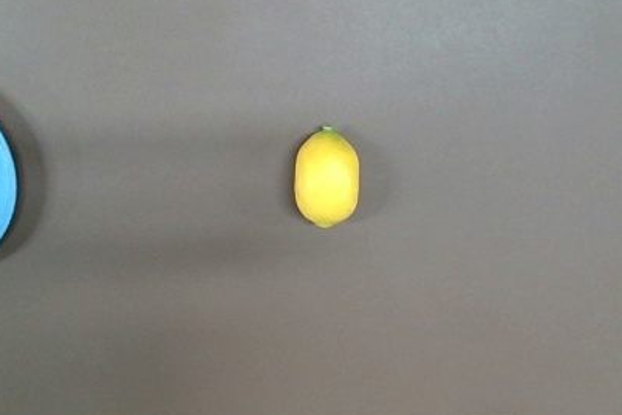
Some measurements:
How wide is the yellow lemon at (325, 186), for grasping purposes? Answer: around 57 millimeters
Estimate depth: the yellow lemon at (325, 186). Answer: around 526 millimeters
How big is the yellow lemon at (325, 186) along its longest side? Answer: around 92 millimeters
